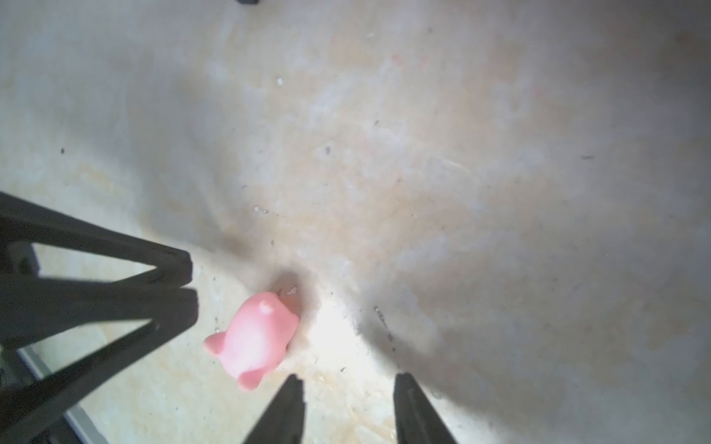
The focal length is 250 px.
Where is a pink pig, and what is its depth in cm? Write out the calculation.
Location: (250, 347)
Edge pixels: (234, 316), (279, 363)
Span in the image = √((279 - 234)² + (363 - 316)²) = 65 px
True span ≈ 3.0 cm
Distance = focal length × true span / span in the image = 250 × 3.0 / 65 = 11.5 cm
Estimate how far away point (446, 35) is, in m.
0.098
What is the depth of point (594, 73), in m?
0.082
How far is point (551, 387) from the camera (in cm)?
9.1
